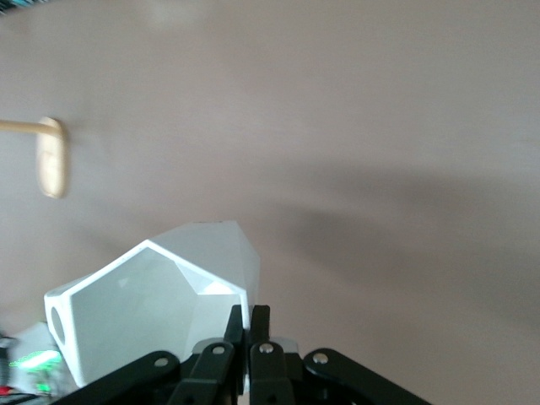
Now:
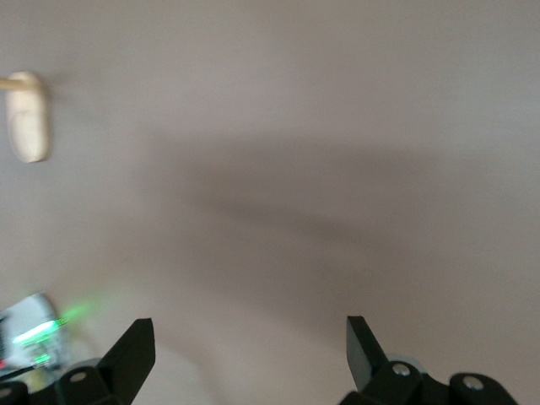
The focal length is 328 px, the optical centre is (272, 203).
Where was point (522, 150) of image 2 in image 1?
[493, 218]
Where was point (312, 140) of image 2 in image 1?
[283, 193]
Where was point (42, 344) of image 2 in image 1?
[46, 372]
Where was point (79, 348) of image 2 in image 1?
hidden
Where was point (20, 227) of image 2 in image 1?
[40, 256]
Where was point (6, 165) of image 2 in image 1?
[33, 198]
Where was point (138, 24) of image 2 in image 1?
[139, 78]
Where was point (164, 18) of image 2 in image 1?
[159, 73]
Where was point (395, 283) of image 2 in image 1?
[364, 354]
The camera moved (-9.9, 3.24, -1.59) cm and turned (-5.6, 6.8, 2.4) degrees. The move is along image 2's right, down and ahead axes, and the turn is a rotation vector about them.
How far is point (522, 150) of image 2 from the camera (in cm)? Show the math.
Match in image 1: (493, 218)
Lens distortion: small
With the camera's turn undone = (493, 218) rotated by (5.6, -6.8, -2.4) degrees = (440, 178)
Shift in x = 440 - 522 = -82 px
Pixels from centre = 440 - 272 = 168 px
Depth = (focal length * move right - pixels from centre * move ahead) / shift = (328 * (-9.9) - 168 * (-1.59)) / (-82) = (-3247.2 - (-267.12)) / (-82) = -2980.08 / (-82) = 36.3 cm
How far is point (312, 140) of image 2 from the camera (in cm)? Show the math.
Match in image 1: (283, 193)
Lens distortion: small
With the camera's turn undone = (283, 193) rotated by (5.6, -6.8, -2.4) degrees = (243, 161)
Shift in x = 243 - 312 = -69 px
Pixels from centre = 243 - 272 = -29 px
Depth = (focal length * move right - pixels from centre * move ahead) / shift = (328 * (-9.9) - (-29) * (-1.59)) / (-69) = (-3247.2 - 46.11) / (-69) = -3293.31 / (-69) = 47.7 cm
